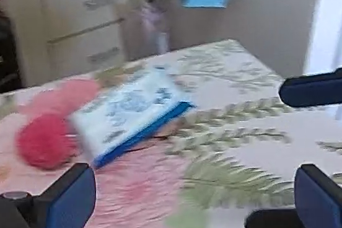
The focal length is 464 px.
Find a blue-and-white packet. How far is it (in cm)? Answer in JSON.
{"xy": [132, 119], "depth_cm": 45.6}
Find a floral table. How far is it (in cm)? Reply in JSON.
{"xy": [235, 153], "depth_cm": 47.5}
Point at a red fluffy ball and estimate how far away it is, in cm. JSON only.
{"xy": [46, 144], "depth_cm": 42.7}
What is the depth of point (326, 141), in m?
0.500
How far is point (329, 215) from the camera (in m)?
0.112
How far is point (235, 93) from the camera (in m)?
0.566
